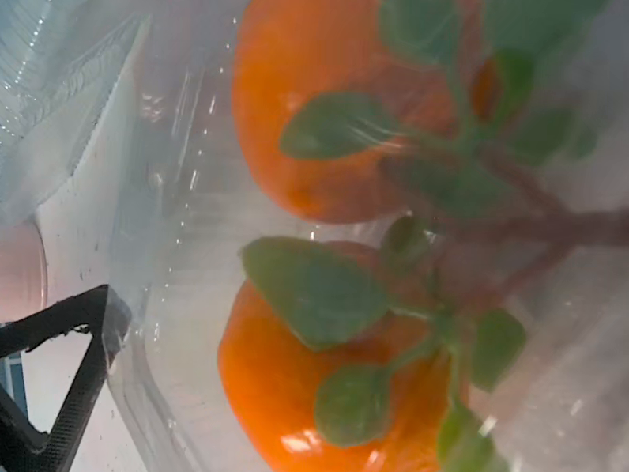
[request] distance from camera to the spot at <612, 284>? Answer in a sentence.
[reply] Measured from the camera, the spot at <612, 284> is 0.137 meters away.
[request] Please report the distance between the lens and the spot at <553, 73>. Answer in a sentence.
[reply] The camera is separated from the spot at <553, 73> by 0.145 meters.
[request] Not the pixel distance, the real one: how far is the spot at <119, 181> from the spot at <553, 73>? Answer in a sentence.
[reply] The spot at <119, 181> and the spot at <553, 73> are 0.254 meters apart.
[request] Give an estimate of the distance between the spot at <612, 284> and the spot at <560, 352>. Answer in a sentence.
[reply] A string stretched from the spot at <612, 284> to the spot at <560, 352> would measure 0.019 meters.
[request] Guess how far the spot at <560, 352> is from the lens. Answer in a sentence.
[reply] The camera sees the spot at <560, 352> at a depth of 0.143 meters.
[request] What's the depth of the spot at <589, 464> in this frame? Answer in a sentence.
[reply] The spot at <589, 464> is at a depth of 0.140 meters.
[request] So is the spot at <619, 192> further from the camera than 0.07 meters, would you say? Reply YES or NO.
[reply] YES
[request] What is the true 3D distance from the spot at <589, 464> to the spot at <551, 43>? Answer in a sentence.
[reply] A string stretched from the spot at <589, 464> to the spot at <551, 43> would measure 0.093 meters.
